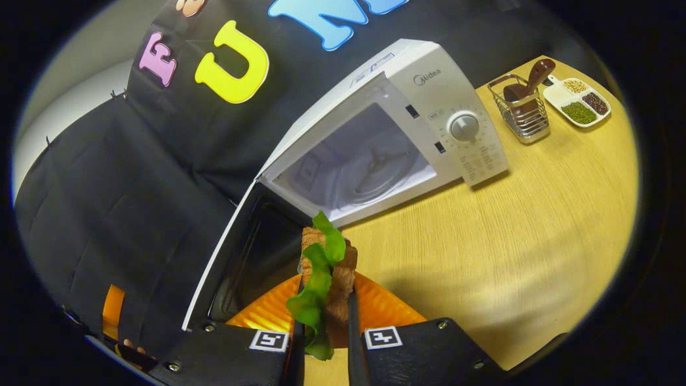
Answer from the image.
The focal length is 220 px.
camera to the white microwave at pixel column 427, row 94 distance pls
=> 202 millimetres.
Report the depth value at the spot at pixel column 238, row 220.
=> 273 millimetres.
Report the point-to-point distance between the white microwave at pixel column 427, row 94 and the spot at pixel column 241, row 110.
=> 657 millimetres.
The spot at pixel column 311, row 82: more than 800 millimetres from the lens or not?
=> No.
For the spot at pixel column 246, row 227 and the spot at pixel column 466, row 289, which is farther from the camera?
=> The spot at pixel column 246, row 227.
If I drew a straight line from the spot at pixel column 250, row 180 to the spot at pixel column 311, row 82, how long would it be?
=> 528 millimetres.
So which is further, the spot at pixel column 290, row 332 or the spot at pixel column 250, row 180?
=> The spot at pixel column 250, row 180.
